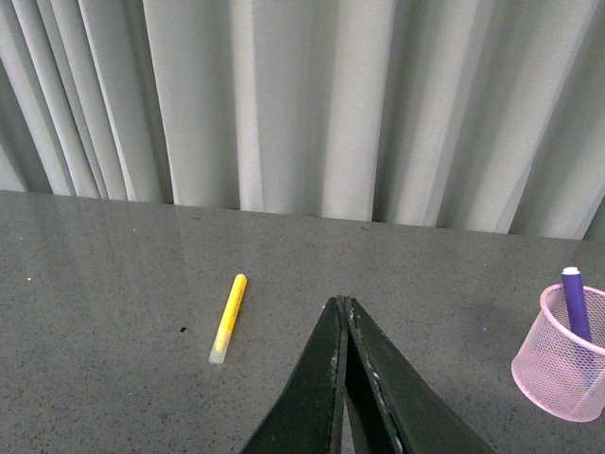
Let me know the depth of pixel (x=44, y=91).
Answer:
564 millimeters
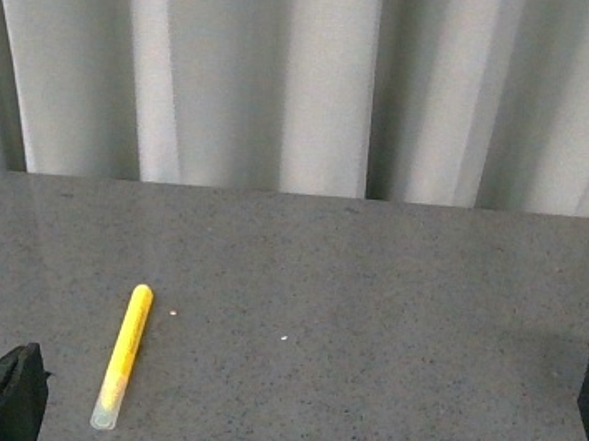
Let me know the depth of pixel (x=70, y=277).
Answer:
530 millimeters
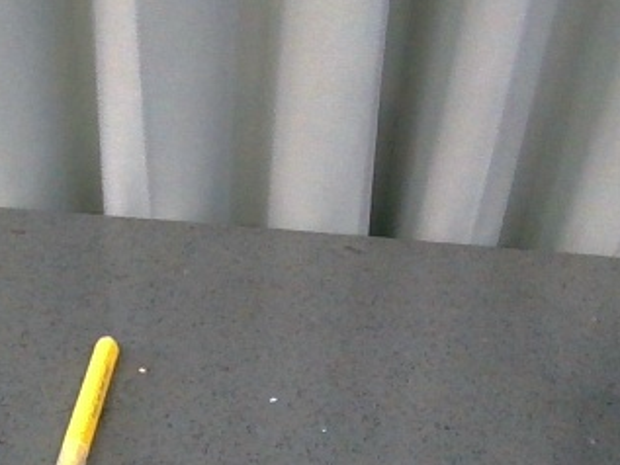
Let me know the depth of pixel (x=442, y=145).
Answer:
656 millimeters
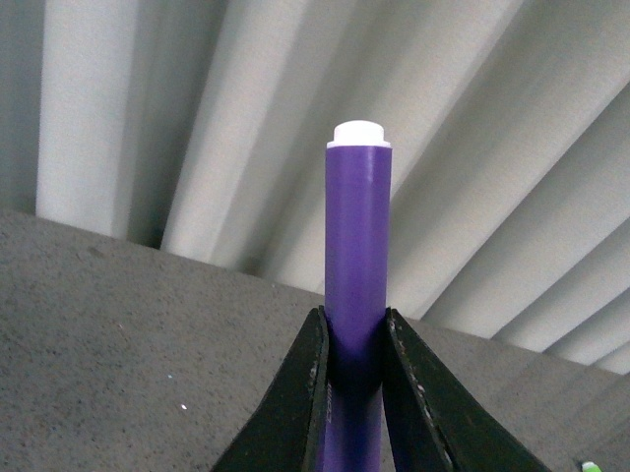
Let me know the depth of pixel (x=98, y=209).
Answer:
364 millimeters
